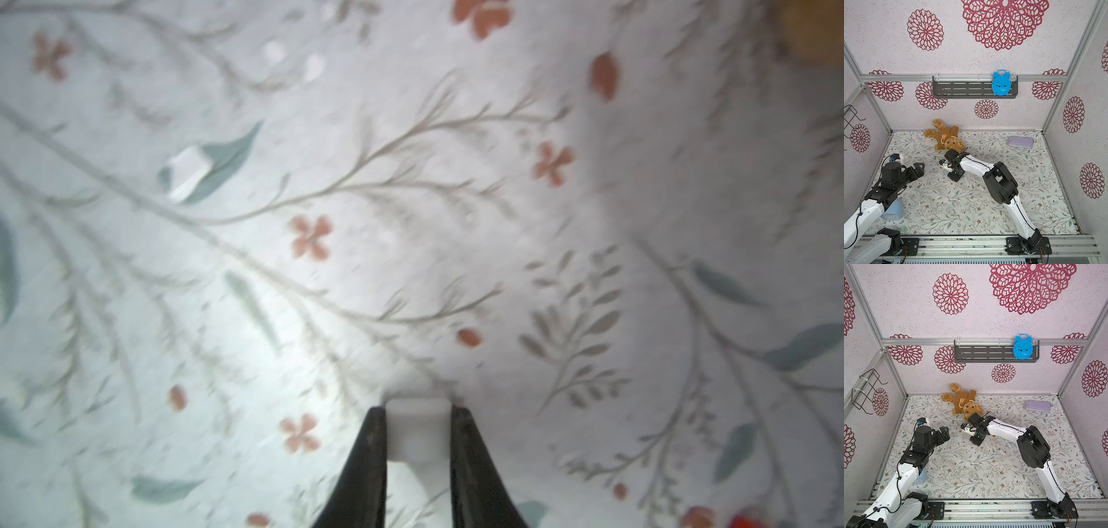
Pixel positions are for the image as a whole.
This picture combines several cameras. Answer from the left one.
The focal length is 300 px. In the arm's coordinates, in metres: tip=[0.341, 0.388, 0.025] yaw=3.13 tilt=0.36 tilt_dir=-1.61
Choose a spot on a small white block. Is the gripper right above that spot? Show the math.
Small white block: pixel (416, 425)
Going straight down, the gripper lands at: (419, 427)
Offset right in the picture ~ -0.001 m
Offset up in the picture ~ 0.001 m
Picture right, in the arm's axes = (cos(yaw), sin(yaw)) = (cos(3.13), sin(3.13)) = (-1.000, 0.012)
Picture up, in the arm's axes = (-sin(yaw), cos(yaw)) = (-0.012, -1.000)
Move = offset right * picture right + offset up * picture up = -0.001 * (-1.000, 0.012) + 0.001 * (-0.012, -1.000) = (0.001, -0.001) m
New position = tip + move = (0.341, 0.388) + (0.001, -0.001) = (0.342, 0.387) m
Length of the move = sqrt(0.001**2 + (-0.001)**2) = 0.001 m
Lined up (within 0.02 m)? 0.001 < 0.02, so yes
